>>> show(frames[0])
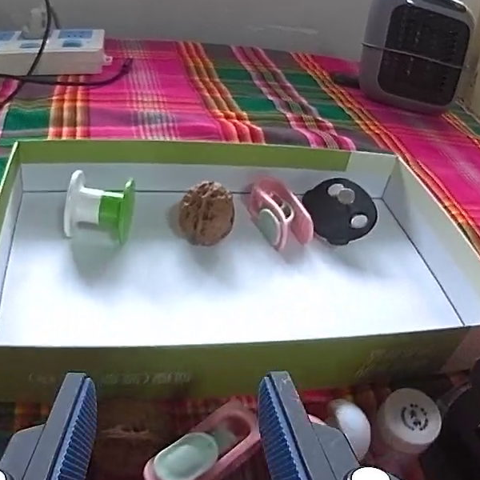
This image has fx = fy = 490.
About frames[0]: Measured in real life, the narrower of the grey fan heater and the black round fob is the black round fob.
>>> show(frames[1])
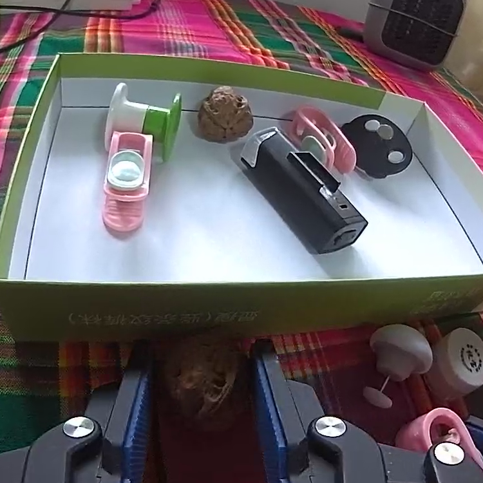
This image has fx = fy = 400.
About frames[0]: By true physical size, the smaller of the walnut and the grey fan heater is the walnut.
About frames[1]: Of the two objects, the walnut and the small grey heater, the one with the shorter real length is the walnut.
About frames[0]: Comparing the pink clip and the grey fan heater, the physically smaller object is the pink clip.
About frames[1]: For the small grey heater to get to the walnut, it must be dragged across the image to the left.
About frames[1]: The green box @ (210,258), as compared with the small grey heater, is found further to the left in the image.
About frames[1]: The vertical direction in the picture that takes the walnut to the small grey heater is up.
